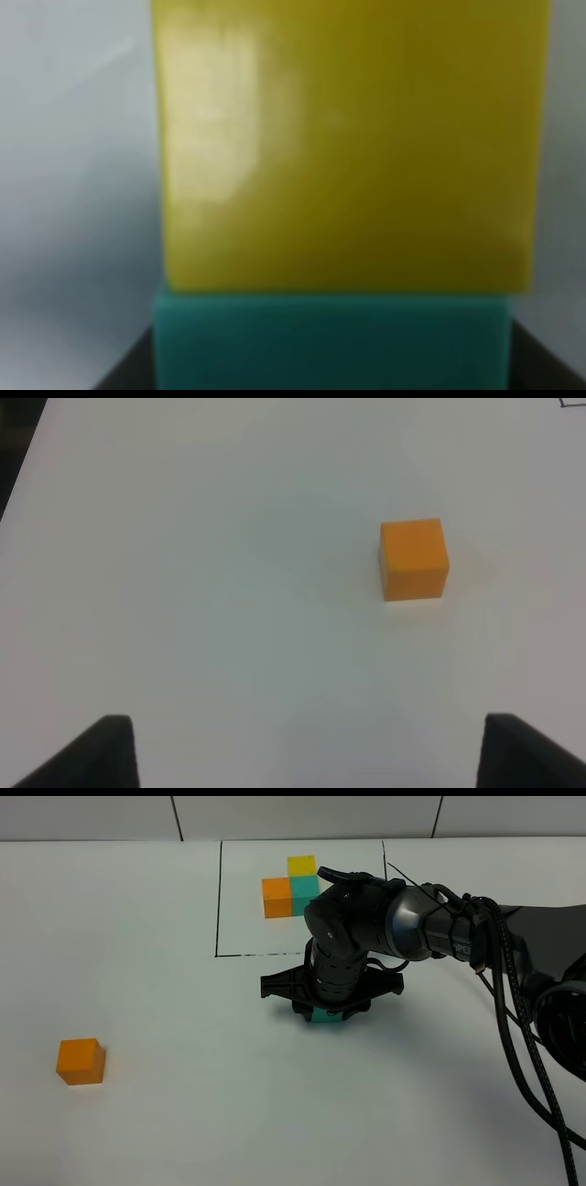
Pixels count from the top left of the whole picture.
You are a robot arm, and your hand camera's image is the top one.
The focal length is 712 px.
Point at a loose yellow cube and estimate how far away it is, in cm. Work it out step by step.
Pixel: (348, 103)
Edge pixels: (160, 108), (540, 104)
Span in pixels = √((540 − 160)² + (108 − 104)²) = 380 px
True span ≈ 4.6 cm
Depth = focal length × true span ÷ span in pixels = 712 × 4.6 ÷ 380 = 8.6 cm
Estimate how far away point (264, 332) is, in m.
0.092
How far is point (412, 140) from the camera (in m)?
0.087
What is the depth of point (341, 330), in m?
0.092
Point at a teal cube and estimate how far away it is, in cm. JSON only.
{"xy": [328, 361], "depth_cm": 9.3}
